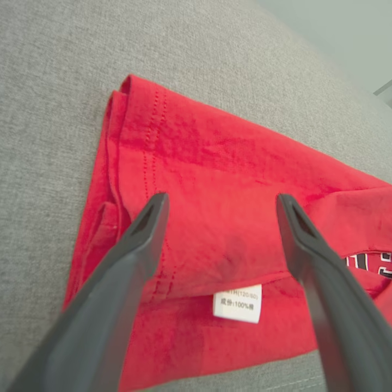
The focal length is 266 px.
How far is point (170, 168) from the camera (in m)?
0.14
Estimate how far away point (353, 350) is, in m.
0.06
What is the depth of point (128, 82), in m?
0.13
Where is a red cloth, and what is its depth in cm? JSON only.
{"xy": [218, 218], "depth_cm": 13.1}
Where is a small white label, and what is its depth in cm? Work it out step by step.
Position in the image: (237, 303)
Edges: (236, 289), (236, 320)
Apparent size = 320 − 289 = 31 px
Actual size ≈ 1.4 cm
Distance from the camera = focal length × actual size ÷ apparent size = 266 × 1.4 ÷ 31 = 12.0 cm
